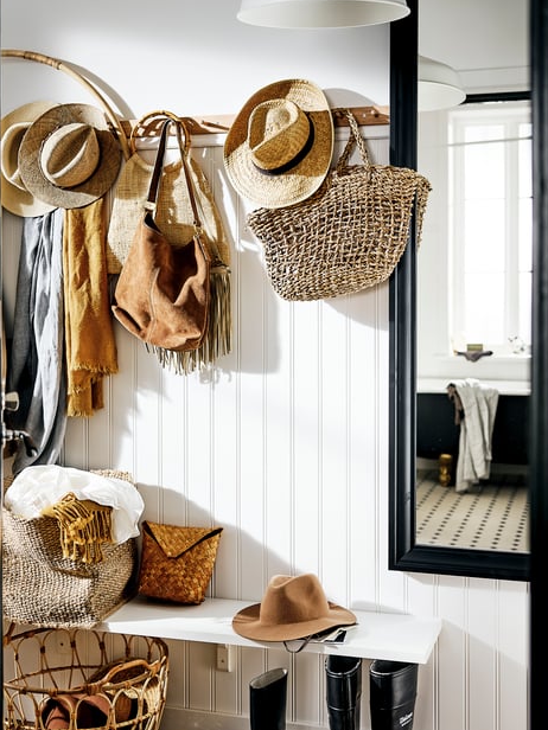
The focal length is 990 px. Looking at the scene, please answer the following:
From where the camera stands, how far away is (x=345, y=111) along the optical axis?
8.70 feet

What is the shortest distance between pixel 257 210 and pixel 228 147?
211 millimetres

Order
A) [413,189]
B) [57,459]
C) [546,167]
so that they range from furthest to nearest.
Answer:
[57,459], [413,189], [546,167]

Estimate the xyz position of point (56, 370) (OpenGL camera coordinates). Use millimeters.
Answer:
(-635, -16, -2870)

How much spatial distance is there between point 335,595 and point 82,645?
806mm

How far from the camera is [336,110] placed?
266 cm

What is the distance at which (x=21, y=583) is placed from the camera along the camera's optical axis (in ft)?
8.51

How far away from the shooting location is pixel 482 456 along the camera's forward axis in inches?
104

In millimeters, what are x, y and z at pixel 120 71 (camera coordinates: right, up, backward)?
(-444, 848, -2864)

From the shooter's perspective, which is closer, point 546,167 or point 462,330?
point 546,167

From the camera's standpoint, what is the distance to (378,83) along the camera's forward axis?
265 centimetres

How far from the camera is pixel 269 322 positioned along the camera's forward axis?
280cm

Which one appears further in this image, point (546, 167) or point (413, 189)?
point (413, 189)

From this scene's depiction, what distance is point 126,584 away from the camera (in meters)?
2.76

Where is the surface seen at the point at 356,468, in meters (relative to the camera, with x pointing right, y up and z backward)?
(0.23, -0.29, -2.74)

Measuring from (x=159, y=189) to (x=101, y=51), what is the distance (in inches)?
18.1

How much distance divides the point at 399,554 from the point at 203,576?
1.79 ft

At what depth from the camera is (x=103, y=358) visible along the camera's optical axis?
286 centimetres

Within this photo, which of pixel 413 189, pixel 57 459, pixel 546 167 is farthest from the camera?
pixel 57 459

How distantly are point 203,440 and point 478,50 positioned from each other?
4.27 ft

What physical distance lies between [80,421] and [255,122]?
104cm

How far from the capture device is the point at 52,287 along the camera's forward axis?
2.87 metres
